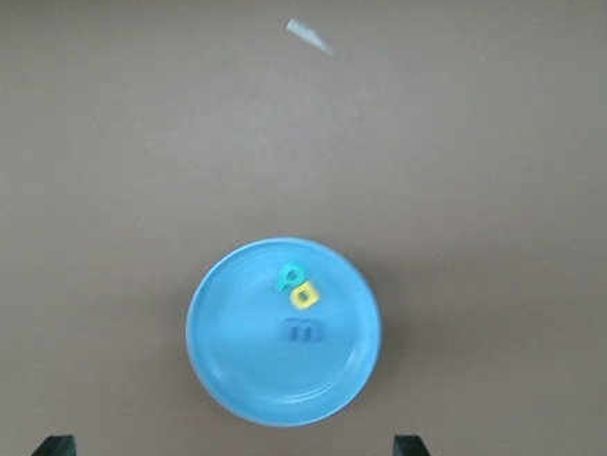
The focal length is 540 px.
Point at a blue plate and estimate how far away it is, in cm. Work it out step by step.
Pixel: (283, 325)
Edge pixels: (187, 332), (380, 332)
Apparent size = 380 − 187 = 193 px
True size ≈ 19.7 cm
Distance = focal length × true size ÷ apparent size = 540 × 19.7 ÷ 193 = 55.1 cm
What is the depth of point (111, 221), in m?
0.574
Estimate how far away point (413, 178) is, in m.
0.552
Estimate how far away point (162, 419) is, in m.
0.593
